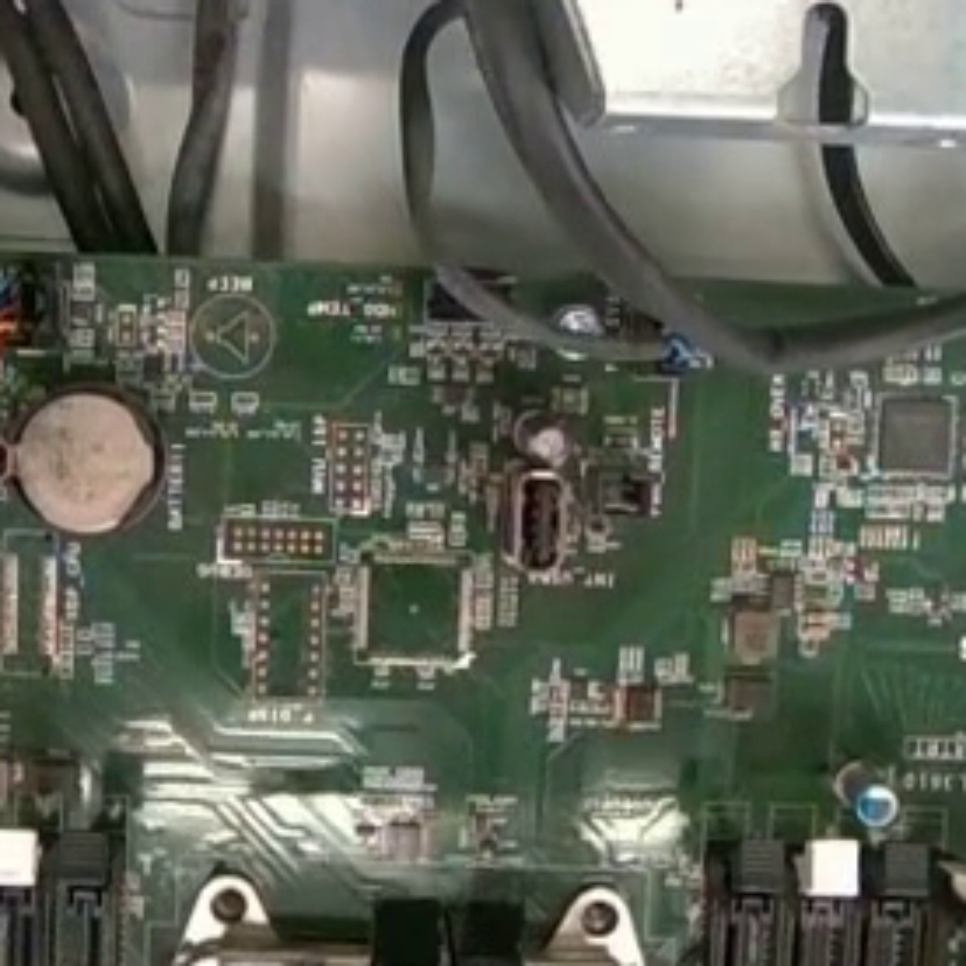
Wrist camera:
Question: Check this for me: is the coin battery narrower than 1 centimeter?
Options: Yes | No
Answer: No

Question: Must the coin battery go left or right to be in the horizontal centre of the picture?
Options: right | left
Answer: right

